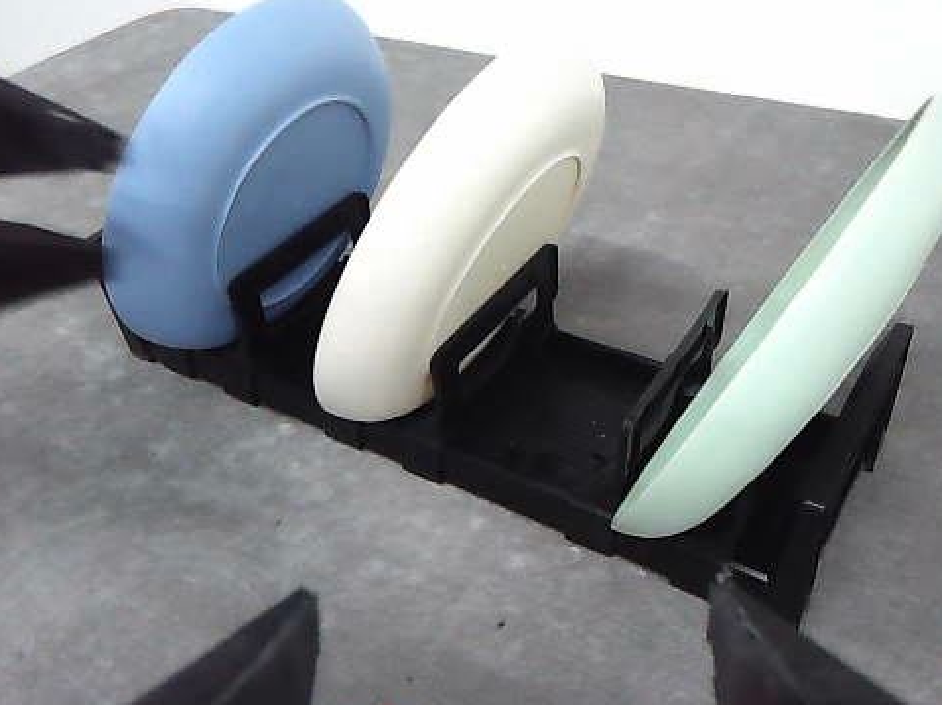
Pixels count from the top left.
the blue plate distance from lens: 39.4cm
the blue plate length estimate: 17.7cm
